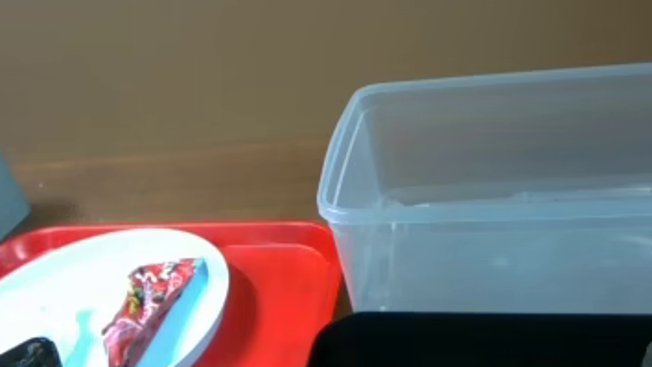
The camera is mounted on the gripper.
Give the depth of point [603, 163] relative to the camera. 43.2 cm.
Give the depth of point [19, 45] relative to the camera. 63.2 cm.
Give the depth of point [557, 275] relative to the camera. 30.1 cm.
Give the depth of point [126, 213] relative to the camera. 55.5 cm.
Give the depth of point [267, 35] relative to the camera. 59.4 cm.
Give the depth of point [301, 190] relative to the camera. 54.1 cm.
